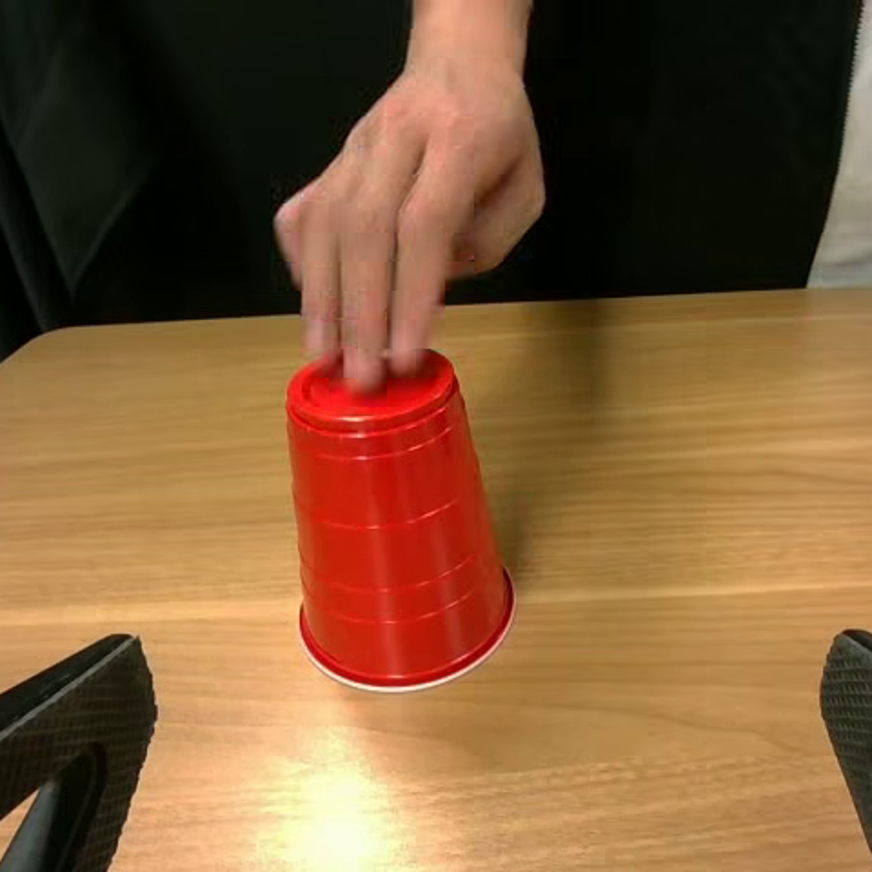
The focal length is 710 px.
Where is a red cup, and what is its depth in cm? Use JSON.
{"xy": [407, 591], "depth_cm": 26.3}
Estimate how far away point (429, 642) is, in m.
0.28
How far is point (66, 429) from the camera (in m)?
0.47
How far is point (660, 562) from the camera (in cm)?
33.3
